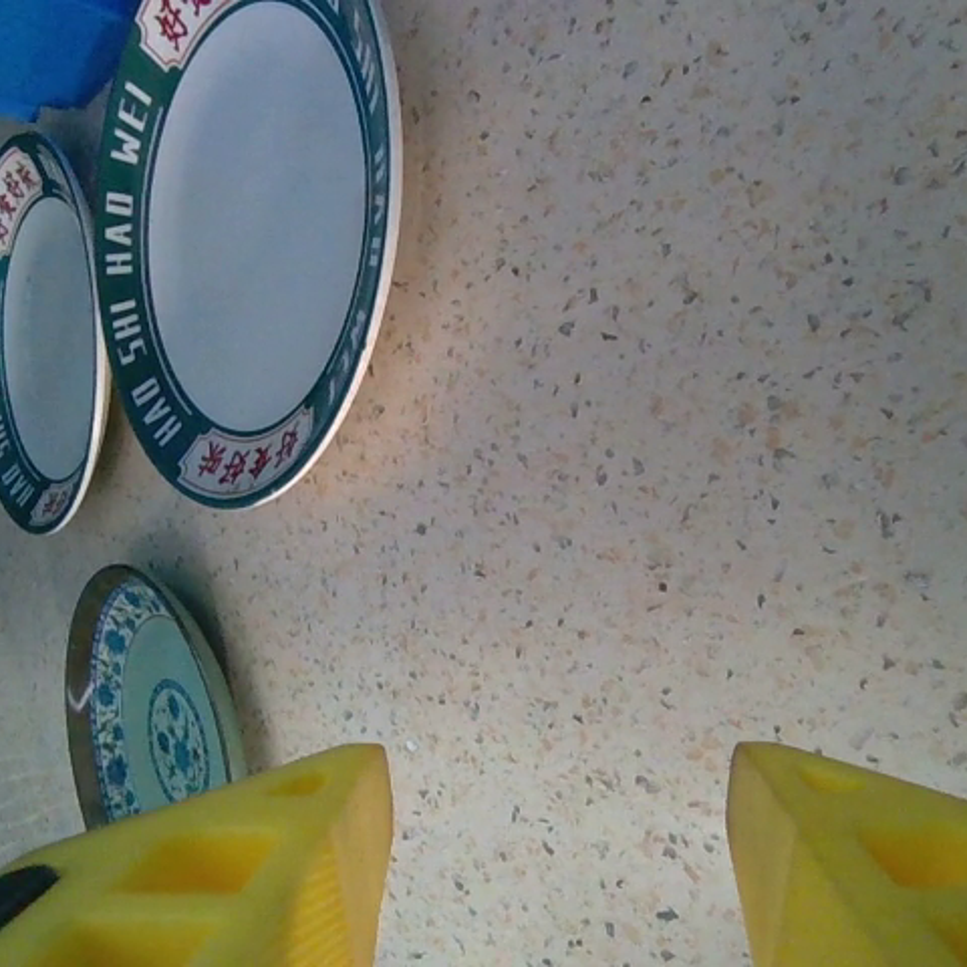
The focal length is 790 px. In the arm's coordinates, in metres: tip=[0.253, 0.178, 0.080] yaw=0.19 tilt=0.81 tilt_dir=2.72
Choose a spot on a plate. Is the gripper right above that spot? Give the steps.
Plate: at (35, 353)
Spot straight below the gripper: (804, 667)
Error right in the image: about -0.391 m
Error up in the image: about 0.098 m
Image right, in the arm's axes = (cos(yaw), sin(yaw)) = (cos(0.19), sin(0.19)) = (0.982, 0.189)
Image up, in the arm's axes = (-sin(yaw), cos(yaw)) = (-0.189, 0.982)
Move = error right * image right + error up * image up = -0.391 * (0.982, 0.189) + 0.098 * (-0.189, 0.982) = (-0.402, 0.022) m
Goal = tip + move = (0.253, 0.178) + (-0.402, 0.022) = (-0.149, 0.200) m
Distance to move = sqrt((-0.402)^2 + 0.022^2) = 0.403 m
Lined up (within 0.02 m)? 0.403 >= 0.02, so no
